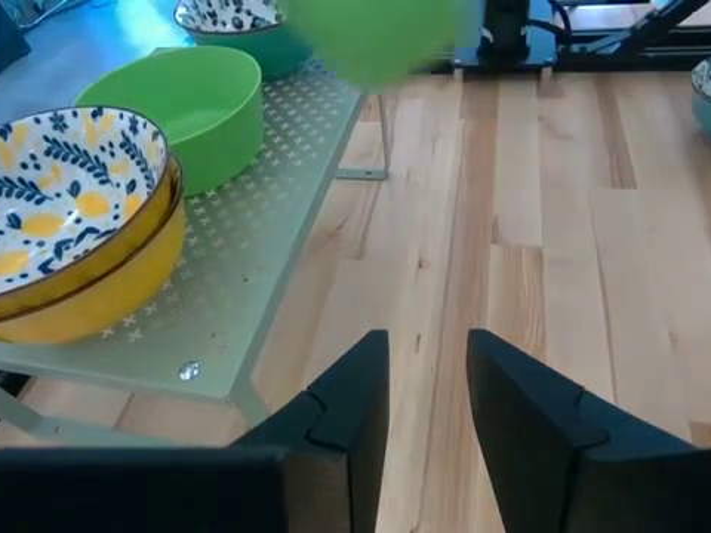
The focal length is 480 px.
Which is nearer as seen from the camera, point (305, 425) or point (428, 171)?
point (305, 425)

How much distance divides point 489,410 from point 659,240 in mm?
380

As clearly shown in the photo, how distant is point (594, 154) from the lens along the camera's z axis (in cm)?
46.5

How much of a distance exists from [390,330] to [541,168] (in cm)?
23.5

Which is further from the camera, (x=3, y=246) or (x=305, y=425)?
(x=3, y=246)

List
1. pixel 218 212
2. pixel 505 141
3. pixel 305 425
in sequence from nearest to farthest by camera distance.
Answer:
pixel 305 425 < pixel 218 212 < pixel 505 141

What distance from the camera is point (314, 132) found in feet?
1.048

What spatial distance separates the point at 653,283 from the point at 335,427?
1.248ft

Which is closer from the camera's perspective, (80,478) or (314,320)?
(80,478)

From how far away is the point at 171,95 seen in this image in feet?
1.068

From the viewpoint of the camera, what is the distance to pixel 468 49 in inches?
23.03

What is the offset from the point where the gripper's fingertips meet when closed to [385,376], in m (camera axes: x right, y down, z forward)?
(-0.012, 0.001, -0.019)

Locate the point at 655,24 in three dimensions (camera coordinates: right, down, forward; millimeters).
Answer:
(334, -270, 510)

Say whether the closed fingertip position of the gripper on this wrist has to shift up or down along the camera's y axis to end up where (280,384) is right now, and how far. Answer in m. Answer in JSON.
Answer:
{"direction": "down", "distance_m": 0.067}

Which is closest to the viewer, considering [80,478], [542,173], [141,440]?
[80,478]

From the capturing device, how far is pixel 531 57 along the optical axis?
22.05 inches

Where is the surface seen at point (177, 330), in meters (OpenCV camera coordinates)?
(-0.084, 0.031, 0.233)

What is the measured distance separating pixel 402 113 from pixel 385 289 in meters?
0.257

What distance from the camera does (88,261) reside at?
0.185 metres

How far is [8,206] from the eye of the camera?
247mm

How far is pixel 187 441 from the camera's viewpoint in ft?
1.121

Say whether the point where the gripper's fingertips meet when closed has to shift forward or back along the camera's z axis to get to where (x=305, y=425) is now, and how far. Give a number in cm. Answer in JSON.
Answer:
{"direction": "back", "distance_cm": 4.4}

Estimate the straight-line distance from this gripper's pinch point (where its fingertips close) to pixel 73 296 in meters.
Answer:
0.146

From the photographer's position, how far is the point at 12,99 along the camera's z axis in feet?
8.214

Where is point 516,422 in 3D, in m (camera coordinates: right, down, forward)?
(0.026, 0.025, 0.075)

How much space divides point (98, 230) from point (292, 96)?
17.1cm

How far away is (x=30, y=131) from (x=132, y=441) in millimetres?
217
